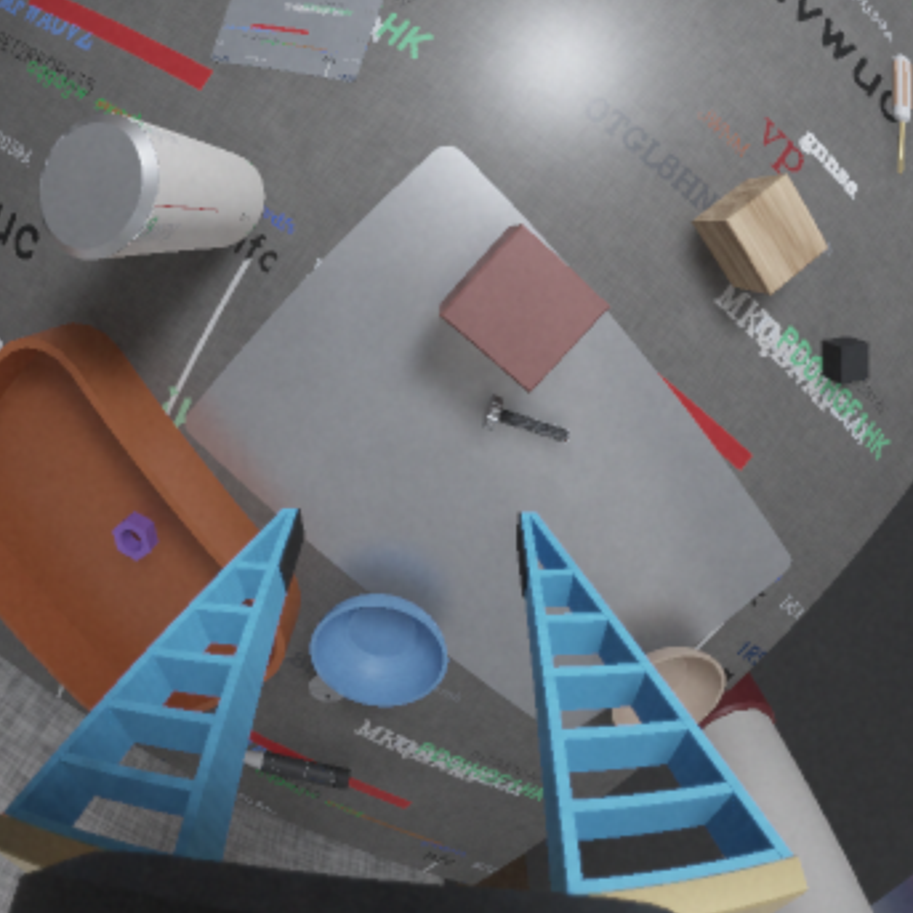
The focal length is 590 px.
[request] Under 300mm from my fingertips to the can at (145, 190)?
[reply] yes
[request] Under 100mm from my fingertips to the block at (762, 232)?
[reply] no
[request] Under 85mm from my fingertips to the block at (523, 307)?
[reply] no
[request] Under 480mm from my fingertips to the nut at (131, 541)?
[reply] yes
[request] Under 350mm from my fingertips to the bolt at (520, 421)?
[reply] yes
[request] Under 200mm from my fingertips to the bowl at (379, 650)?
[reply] no
